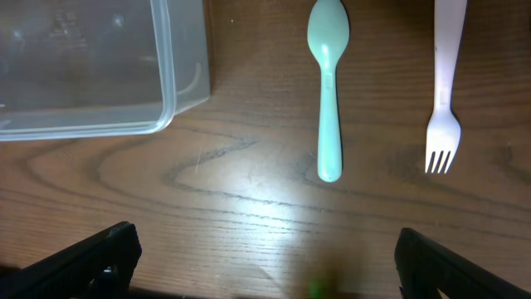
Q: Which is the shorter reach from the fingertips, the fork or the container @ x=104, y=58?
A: The nearer one: the fork.
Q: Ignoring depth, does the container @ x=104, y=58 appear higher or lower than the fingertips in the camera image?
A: In the camera image, the container @ x=104, y=58 appears higher than the fingertips.
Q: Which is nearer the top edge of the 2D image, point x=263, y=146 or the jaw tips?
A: Point x=263, y=146 is nearer the top of the 2D image than the jaw tips.
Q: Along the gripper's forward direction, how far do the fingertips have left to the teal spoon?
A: The teal spoon: 164 mm.
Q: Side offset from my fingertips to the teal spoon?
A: Estimate: 52 mm right.
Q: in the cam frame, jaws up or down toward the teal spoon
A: Head up to aim at the teal spoon.
